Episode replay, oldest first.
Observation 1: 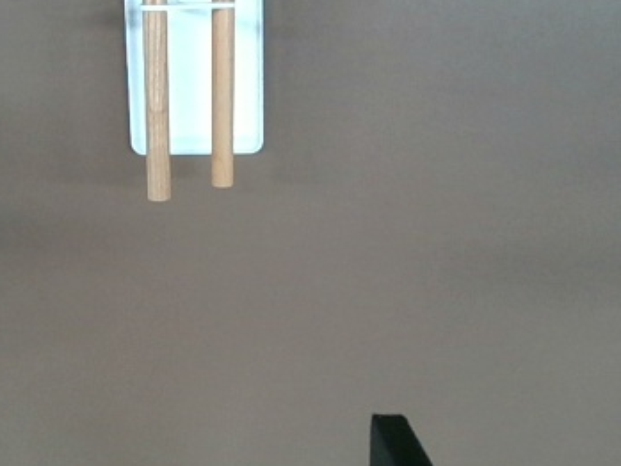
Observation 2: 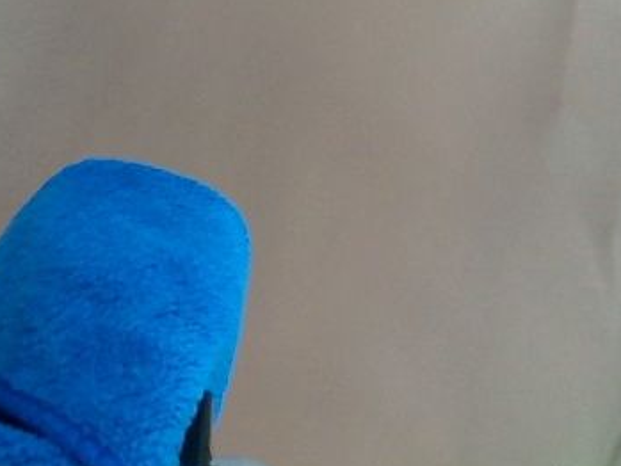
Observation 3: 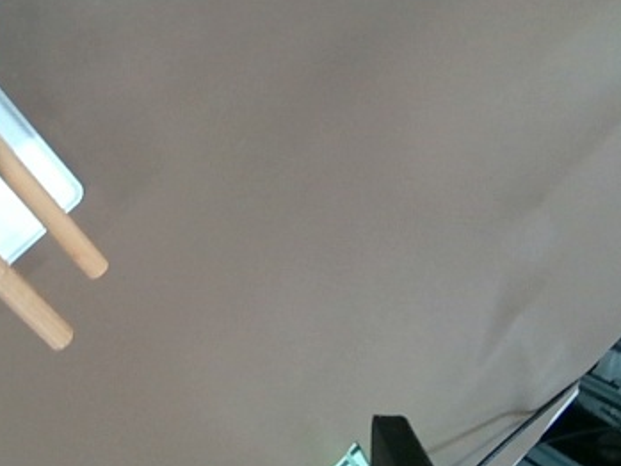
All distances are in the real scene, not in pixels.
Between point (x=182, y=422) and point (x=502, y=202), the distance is 41.4 cm.
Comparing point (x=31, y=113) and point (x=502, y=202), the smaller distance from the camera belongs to point (x=31, y=113).
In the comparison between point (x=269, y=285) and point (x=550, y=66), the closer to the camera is point (x=269, y=285).
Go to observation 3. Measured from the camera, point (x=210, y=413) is 61.5 cm away.
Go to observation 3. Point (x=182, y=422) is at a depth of 59.8 cm.
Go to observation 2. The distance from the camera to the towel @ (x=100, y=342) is 13.2 cm.
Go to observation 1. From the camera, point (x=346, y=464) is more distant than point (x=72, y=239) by 10.2 cm.
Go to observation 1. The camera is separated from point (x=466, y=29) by 54.1 cm.
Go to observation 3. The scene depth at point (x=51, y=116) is 44.6 cm.
